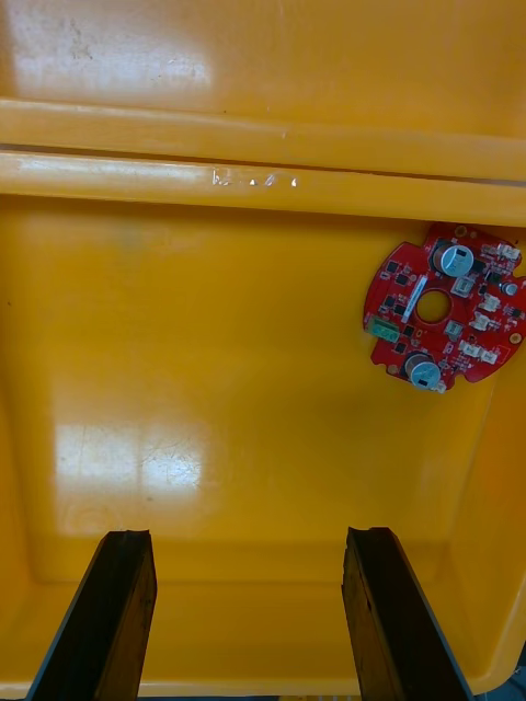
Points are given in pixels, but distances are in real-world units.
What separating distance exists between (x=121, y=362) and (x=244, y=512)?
134mm

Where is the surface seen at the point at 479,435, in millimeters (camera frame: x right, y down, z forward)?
(149, 63, 280)

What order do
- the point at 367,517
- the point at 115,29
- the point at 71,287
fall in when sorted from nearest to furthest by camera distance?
the point at 115,29 < the point at 71,287 < the point at 367,517

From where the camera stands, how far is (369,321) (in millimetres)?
245

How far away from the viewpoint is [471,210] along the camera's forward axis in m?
0.168

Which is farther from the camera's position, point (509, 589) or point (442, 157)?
point (509, 589)

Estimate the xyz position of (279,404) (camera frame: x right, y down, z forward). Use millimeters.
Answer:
(17, 40, 267)

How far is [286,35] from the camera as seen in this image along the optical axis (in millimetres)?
200

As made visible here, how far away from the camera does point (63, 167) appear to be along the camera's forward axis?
15.7 cm

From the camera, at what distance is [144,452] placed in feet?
0.902

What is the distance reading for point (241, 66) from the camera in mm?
204

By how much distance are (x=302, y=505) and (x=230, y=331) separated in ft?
0.446

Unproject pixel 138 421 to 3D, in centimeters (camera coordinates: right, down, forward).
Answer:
(-7.1, 5.0, 26.7)

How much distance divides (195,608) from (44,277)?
9.54 inches

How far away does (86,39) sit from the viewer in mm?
197

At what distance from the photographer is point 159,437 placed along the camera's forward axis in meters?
0.271

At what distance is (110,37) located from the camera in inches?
7.77

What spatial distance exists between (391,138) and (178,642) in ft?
1.031

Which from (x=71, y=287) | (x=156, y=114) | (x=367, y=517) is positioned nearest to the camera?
(x=156, y=114)

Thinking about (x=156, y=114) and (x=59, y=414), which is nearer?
(x=156, y=114)

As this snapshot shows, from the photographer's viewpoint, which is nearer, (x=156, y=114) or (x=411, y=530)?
(x=156, y=114)

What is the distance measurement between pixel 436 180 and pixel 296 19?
0.107 metres

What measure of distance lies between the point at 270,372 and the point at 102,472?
12.9 cm
